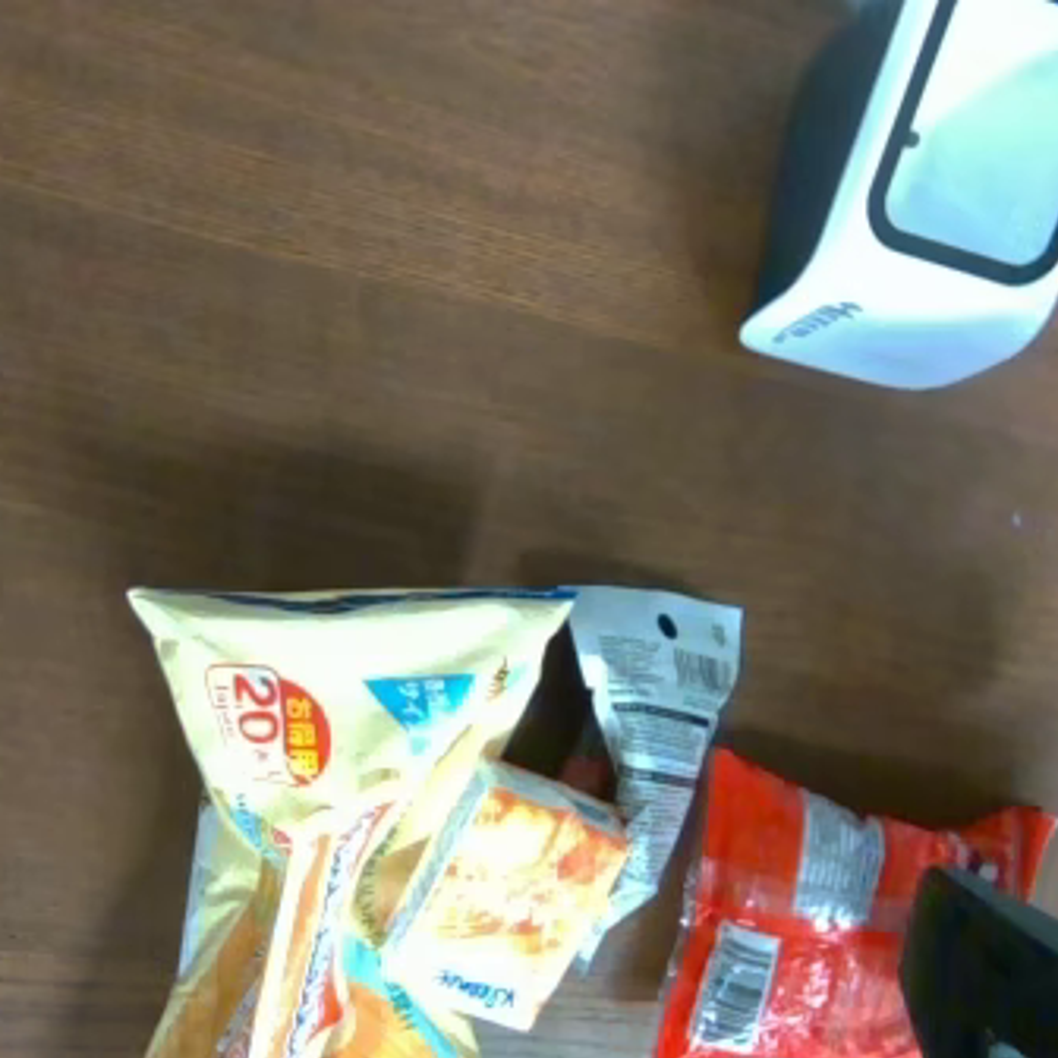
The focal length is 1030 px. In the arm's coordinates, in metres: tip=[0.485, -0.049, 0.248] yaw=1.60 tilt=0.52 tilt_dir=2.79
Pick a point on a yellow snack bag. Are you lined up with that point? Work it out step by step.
Yellow snack bag: at (354, 691)
Where the gripper would land: (263, 710)
Offset right in the picture: about 0.026 m
Offset up in the picture: about 0.004 m
Picture right, in the arm's axes = (cos(yaw), sin(yaw)) = (cos(1.60), sin(1.60)) = (-0.029, 1.000)
Picture up, in the arm's axes = (-sin(yaw), cos(yaw)) = (-1.000, -0.029)
Move = offset right * picture right + offset up * picture up = 0.026 * (-0.029, 1.000) + 0.004 * (-1.000, -0.029) = (-0.005, 0.026) m
New position = tip + move = (0.485, -0.049) + (-0.005, 0.026) = (0.480, -0.023) m
Distance to move = sqrt((-0.005)^2 + 0.026^2) = 0.026 m
Lined up (within 0.02 m)? 0.026 >= 0.02, so no
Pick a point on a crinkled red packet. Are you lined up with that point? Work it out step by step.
Crinkled red packet: at (801, 892)
Where the gripper would land: (263, 710)
Offset right in the picture: about 0.185 m
Offset up in the picture: about -0.068 m
Picture right, in the arm's axes = (cos(yaw), sin(yaw)) = (cos(1.60), sin(1.60)) = (-0.029, 1.000)
Picture up, in the arm's axes = (-sin(yaw), cos(yaw)) = (-1.000, -0.029)
Move = offset right * picture right + offset up * picture up = 0.185 * (-0.029, 1.000) + (-0.068) * (-1.000, -0.029) = (0.063, 0.187) m
New position = tip + move = (0.485, -0.049) + (0.063, 0.187) = (0.548, 0.138) m
Distance to move = sqrt(0.063^2 + 0.187^2) = 0.197 m
Lined up (within 0.02 m)? 0.197 >= 0.02, so no
